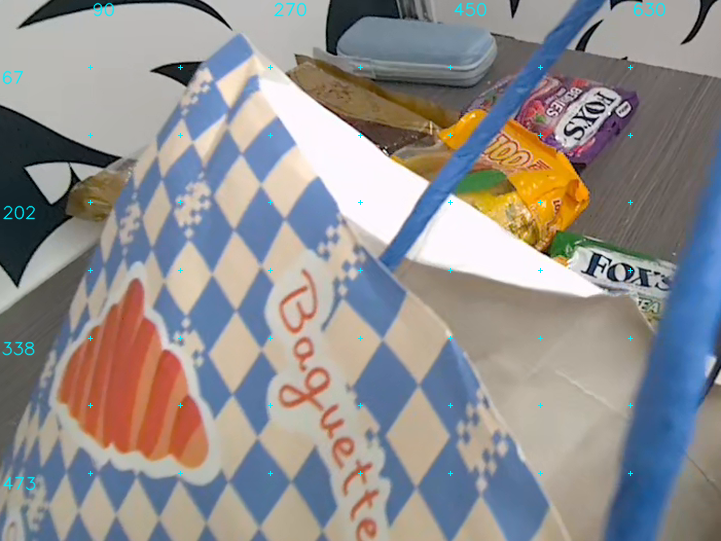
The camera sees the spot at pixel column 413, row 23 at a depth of 77.2 cm.
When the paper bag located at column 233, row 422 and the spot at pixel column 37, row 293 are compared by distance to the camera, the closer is the paper bag located at column 233, row 422.
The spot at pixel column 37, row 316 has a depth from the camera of 64.4 cm.
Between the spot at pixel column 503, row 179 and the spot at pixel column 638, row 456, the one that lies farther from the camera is the spot at pixel column 503, row 179.
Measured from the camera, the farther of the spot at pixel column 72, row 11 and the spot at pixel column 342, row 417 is the spot at pixel column 72, row 11.
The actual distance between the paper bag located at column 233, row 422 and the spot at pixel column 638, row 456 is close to 12.8 cm.
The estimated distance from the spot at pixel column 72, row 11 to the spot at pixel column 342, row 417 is 61.4 cm.
